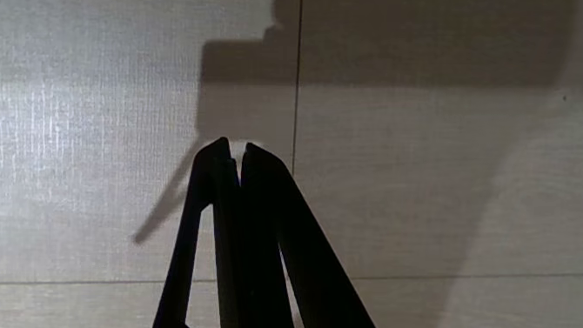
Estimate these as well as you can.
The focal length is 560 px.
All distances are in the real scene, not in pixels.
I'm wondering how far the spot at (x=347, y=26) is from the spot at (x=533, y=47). 11.1 cm
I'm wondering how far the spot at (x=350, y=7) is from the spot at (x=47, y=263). 23.6 cm
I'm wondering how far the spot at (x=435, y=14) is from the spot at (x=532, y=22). 5.8 cm
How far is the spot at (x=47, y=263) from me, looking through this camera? 32.7 cm
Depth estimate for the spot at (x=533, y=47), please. 35.6 cm
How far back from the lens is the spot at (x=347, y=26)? 33.2 cm
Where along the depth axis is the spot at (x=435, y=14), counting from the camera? 34.0 cm
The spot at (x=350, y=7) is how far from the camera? 32.9 cm
